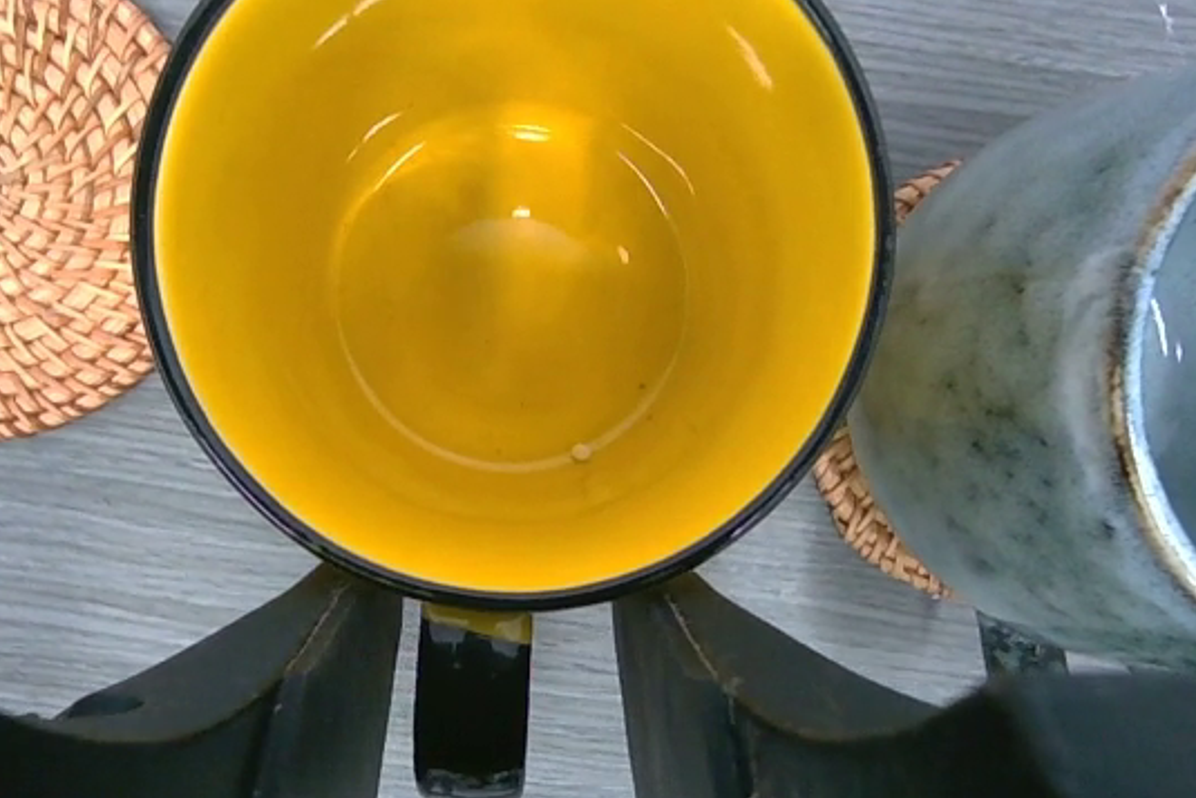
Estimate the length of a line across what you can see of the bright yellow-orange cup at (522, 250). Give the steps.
Physical span ≈ 8.7 cm
Endpoints: (137, 250), (888, 250)
Span in pixels = 888 - 137 = 751 px
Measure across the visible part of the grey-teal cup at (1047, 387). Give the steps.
Physical span ≈ 8.0 cm
Endpoints: (1047, 115), (1047, 638)
Span in pixels = 638 - 115 = 523 px
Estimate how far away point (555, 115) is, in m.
0.141
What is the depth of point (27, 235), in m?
0.186
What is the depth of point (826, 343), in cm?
10.7
